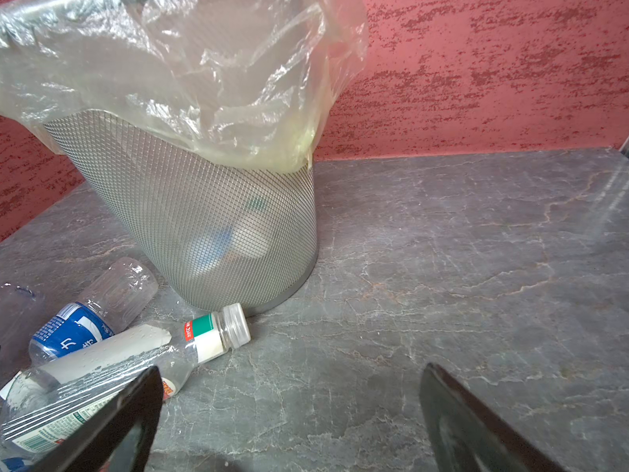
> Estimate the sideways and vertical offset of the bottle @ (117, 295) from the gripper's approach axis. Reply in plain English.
To center the bottle @ (117, 295) on the tool axis, the gripper moves 0.206 meters left and 0.128 meters down.
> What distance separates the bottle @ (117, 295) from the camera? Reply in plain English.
The camera is 0.327 meters from the bottle @ (117, 295).
